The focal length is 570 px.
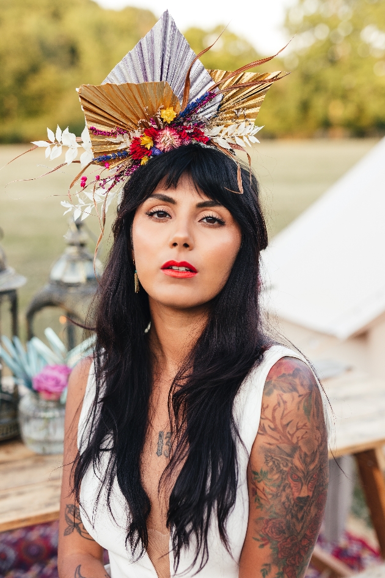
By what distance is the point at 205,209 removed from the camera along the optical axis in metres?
1.45

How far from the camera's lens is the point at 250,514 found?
139 centimetres

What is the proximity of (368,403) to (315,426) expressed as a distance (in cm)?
139

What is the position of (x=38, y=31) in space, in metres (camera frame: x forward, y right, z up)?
(16.80, -4.56, 7.63)

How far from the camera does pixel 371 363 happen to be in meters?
3.92

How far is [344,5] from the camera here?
20.3 metres

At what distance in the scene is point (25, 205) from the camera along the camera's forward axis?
14258 mm

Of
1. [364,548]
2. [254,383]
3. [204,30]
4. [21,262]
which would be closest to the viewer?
[254,383]

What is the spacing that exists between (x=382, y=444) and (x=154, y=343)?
123 cm

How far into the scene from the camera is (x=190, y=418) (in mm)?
1498

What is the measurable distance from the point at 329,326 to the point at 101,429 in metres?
2.65

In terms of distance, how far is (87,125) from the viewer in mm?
1497

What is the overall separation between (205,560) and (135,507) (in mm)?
221

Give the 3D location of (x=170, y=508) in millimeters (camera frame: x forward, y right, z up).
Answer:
(1427, -55, -553)

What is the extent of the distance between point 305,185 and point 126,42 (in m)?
7.09

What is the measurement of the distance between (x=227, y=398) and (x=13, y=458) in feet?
3.56

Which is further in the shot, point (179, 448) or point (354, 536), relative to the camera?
point (354, 536)

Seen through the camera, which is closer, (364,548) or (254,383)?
(254,383)

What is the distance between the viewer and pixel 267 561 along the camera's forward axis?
53.0 inches

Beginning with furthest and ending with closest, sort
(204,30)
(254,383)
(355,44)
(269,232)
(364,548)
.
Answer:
(355,44), (204,30), (364,548), (269,232), (254,383)

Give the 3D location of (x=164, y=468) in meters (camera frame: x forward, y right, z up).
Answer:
(1.55, -0.08, -0.49)

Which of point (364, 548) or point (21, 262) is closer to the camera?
point (364, 548)

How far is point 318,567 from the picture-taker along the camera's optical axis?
2879mm
